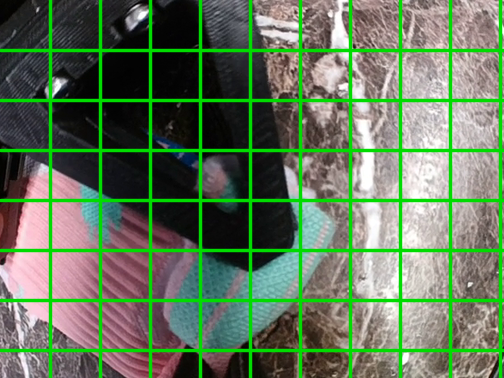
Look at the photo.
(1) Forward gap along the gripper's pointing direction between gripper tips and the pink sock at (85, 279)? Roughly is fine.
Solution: 18 mm
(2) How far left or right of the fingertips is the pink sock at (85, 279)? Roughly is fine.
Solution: 49 mm left
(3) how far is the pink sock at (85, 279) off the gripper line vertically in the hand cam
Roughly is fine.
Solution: 10 mm up
